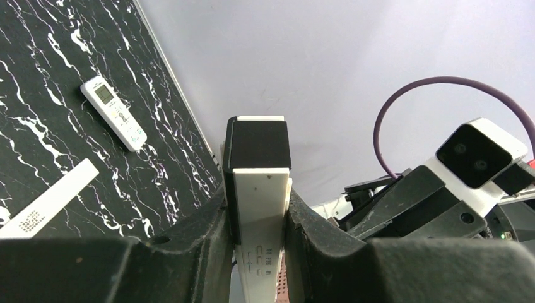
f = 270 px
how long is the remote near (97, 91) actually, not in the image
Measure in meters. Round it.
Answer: 0.13 m, roughly.
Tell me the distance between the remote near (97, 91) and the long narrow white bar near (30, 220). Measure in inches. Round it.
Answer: That's roughly 8 in.
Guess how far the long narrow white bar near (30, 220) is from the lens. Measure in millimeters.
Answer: It's about 304 mm away.
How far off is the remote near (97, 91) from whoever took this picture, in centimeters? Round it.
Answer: It's roughly 43 cm from the lens.
